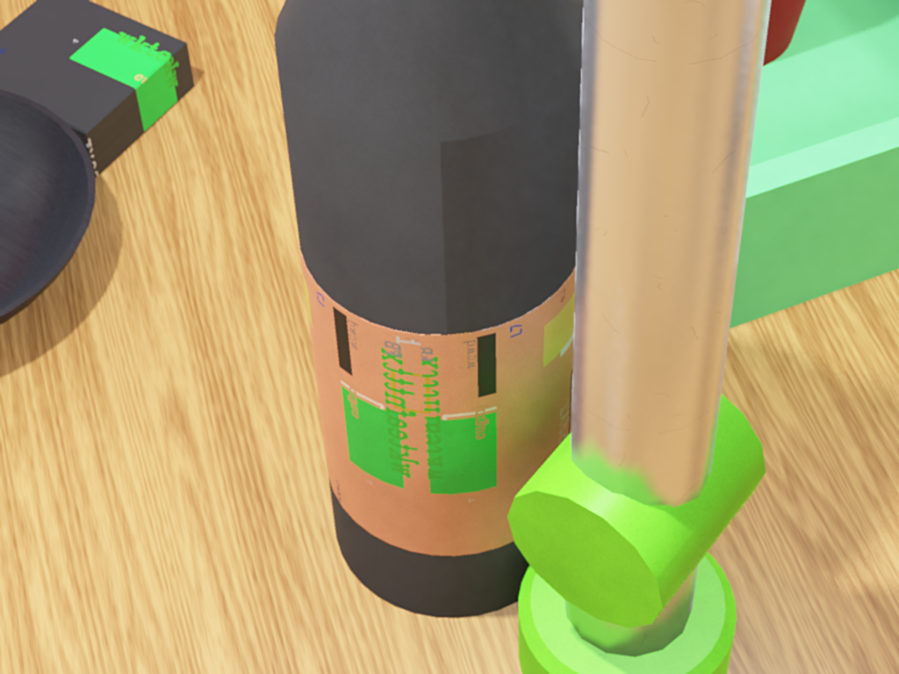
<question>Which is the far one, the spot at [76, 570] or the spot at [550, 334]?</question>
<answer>spot at [76, 570]</answer>
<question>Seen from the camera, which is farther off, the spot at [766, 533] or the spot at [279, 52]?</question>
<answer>spot at [766, 533]</answer>
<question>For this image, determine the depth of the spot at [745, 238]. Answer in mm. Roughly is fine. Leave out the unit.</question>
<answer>696</answer>
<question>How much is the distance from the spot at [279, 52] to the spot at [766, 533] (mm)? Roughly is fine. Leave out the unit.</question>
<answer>282</answer>
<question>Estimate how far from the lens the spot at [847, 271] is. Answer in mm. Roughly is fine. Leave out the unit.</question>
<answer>740</answer>
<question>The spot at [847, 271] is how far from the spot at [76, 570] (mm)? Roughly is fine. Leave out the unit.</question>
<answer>325</answer>
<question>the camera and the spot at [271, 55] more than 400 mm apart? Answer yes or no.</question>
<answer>Yes</answer>
